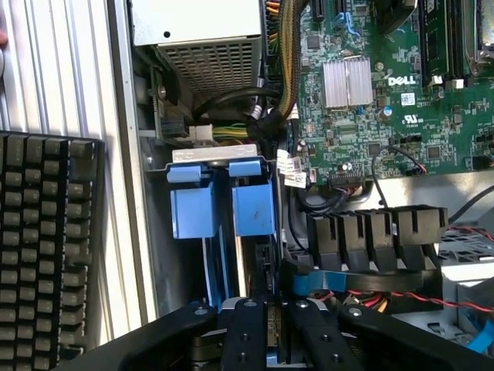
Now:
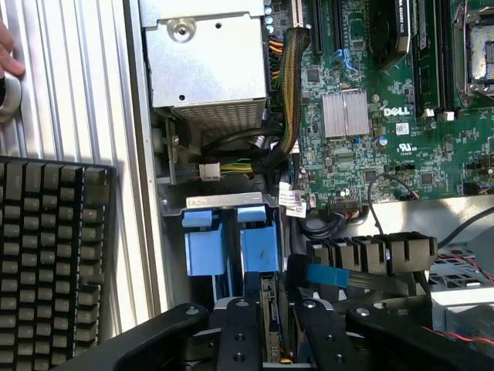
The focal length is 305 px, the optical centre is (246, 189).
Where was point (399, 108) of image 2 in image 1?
[404, 77]
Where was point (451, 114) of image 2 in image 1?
[461, 81]
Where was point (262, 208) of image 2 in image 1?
[257, 162]
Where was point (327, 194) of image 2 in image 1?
[328, 168]
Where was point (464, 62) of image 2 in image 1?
[474, 27]
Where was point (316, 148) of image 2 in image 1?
[317, 120]
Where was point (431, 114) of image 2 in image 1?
[439, 81]
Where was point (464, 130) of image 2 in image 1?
[473, 100]
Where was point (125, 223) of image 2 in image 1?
[114, 202]
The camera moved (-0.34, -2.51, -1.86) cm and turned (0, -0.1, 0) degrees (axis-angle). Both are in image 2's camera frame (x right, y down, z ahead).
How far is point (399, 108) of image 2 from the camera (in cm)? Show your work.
Same point in image 1: (404, 77)
Lens distortion: small
Without the rotation = (404, 77) rotated by (0, 0.1, 0) degrees = (405, 77)
Shift in y = 77 - 108 = -31 px
Pixels from centre = 77 - 189 = -112 px
Depth = (focal length * move down - pixels from centre * move ahead) / shift = (305 * (-2.51) - (-112) * (-1.86)) / (-31) = (-765.55 - 208.32) / (-31) = -973.87 / (-31) = 31.4 cm
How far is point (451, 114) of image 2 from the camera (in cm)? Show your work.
Same point in image 1: (461, 81)
Lens distortion: small
Without the rotation = (461, 81) rotated by (0, 0.1, 0) degrees = (462, 81)
Shift in y = 81 - 114 = -33 px
Pixels from centre = 81 - 189 = -108 px
Depth = (focal length * move down - pixels from centre * move ahead) / shift = (305 * (-2.51) - (-108) * (-1.86)) / (-33) = (-765.55 - 200.88) / (-33) = -966.43 / (-33) = 29.3 cm
